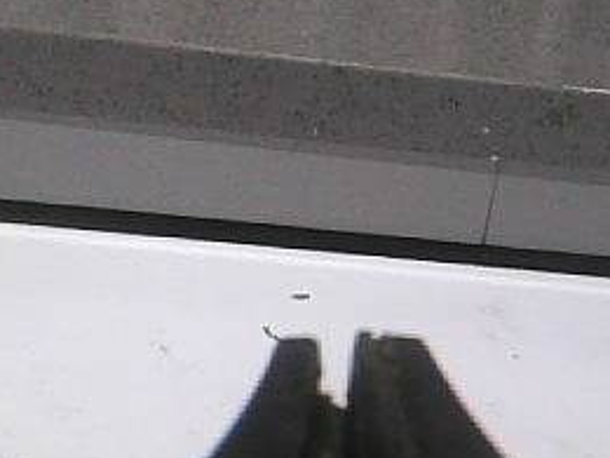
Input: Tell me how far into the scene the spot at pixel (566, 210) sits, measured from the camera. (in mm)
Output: 548 mm
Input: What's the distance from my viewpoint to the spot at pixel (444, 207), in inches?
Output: 21.6 in
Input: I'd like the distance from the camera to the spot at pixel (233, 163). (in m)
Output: 0.537 m
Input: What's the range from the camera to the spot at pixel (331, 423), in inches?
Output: 4.4 in
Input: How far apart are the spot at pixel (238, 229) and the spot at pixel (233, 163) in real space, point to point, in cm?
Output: 3.8 cm
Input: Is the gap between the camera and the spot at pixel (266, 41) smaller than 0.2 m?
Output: No
